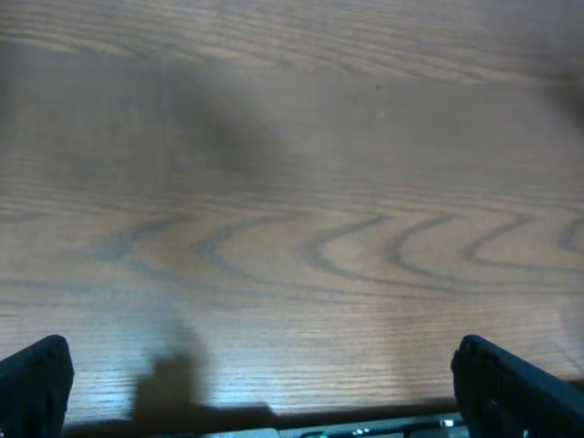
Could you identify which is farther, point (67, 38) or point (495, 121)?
point (495, 121)

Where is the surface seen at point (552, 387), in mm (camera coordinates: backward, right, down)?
(-71, 44, 29)

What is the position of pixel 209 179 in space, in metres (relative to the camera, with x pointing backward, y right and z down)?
(-0.413, -0.088, -0.042)

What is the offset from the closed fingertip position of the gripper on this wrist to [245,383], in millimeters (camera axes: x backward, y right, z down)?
(-288, -37, 128)

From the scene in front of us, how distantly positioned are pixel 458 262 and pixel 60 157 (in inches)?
17.68

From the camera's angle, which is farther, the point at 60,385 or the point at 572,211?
the point at 572,211

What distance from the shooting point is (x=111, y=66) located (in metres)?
0.407

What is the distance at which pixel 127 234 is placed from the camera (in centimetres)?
37.9

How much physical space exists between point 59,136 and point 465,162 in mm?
466

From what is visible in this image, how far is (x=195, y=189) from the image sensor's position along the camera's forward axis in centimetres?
40.7

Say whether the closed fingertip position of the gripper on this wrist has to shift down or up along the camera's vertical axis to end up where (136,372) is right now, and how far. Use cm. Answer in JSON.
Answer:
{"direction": "down", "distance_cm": 11.0}

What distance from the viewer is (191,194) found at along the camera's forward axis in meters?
0.405

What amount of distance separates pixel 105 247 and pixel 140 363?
115mm

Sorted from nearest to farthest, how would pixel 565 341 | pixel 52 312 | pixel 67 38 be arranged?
1. pixel 52 312
2. pixel 67 38
3. pixel 565 341

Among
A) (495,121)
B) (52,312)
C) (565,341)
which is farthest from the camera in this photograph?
(495,121)

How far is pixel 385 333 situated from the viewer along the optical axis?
1.422 feet

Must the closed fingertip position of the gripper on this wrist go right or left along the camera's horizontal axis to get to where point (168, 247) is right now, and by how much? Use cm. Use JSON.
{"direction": "left", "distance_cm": 11.5}

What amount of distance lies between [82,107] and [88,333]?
228mm

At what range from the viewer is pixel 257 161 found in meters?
0.432

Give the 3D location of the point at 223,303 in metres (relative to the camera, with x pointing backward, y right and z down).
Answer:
(-0.392, -0.069, 0.085)

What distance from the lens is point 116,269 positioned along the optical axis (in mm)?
370

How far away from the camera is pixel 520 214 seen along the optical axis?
1.685 feet

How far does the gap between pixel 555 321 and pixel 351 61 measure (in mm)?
397

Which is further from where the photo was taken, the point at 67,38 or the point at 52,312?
the point at 67,38

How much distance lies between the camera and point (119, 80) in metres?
0.407

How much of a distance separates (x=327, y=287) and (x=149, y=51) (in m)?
0.323

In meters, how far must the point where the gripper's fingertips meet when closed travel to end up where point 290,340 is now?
0.321
